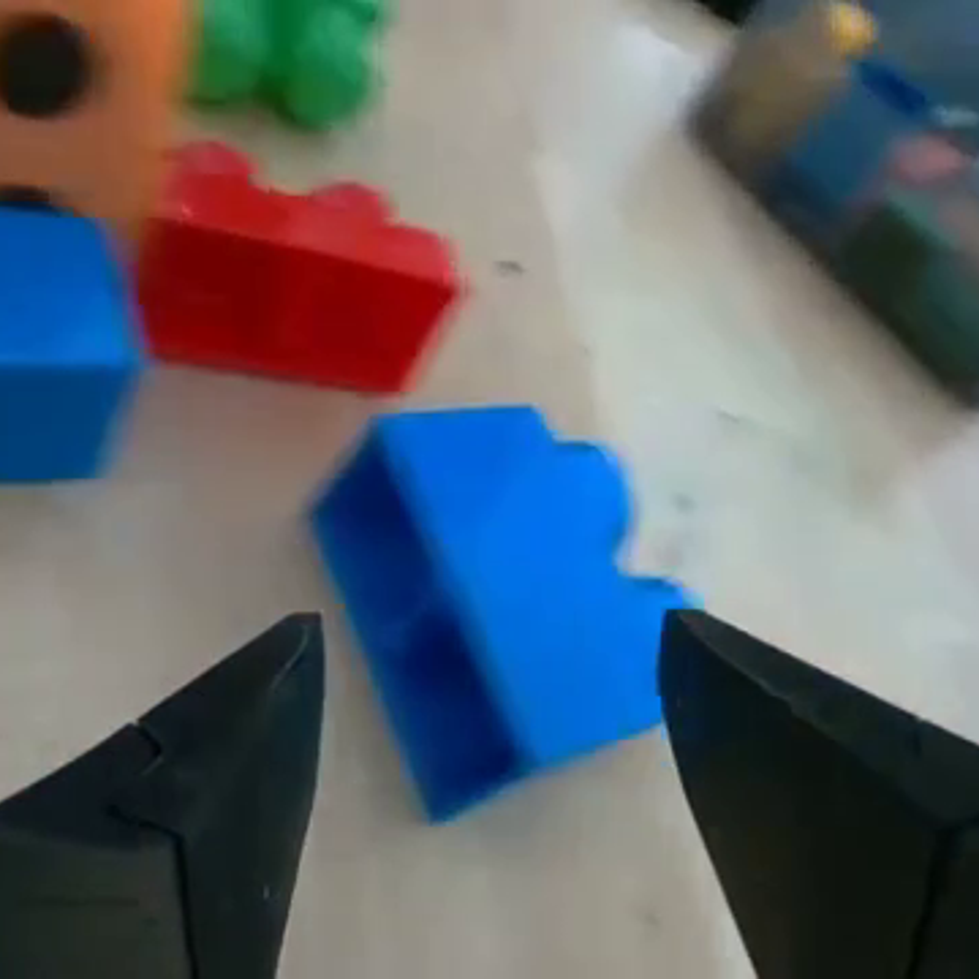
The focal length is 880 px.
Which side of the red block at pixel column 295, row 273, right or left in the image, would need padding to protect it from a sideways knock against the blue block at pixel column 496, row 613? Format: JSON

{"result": "right"}

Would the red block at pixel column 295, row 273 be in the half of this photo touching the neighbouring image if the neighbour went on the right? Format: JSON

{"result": "no"}

